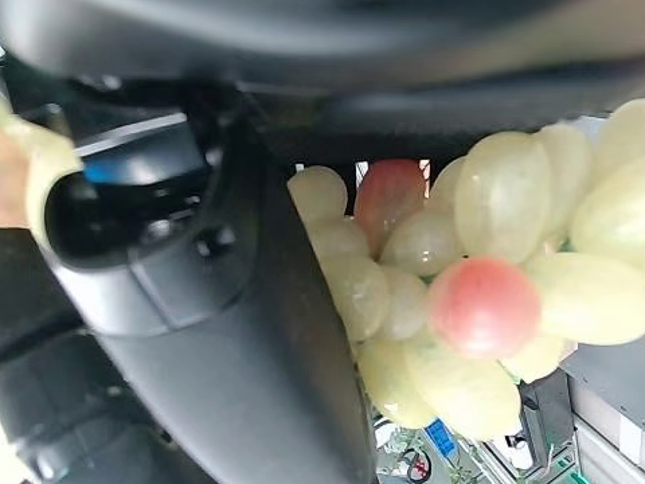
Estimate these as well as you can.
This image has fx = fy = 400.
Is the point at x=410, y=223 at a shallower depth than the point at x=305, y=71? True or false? false
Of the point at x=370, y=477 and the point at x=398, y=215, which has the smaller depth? point at x=370, y=477
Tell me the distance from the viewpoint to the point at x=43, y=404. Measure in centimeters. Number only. 7.7
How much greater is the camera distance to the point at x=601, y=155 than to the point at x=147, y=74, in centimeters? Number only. 3.8
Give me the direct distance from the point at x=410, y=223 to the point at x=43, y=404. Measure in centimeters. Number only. 8.3
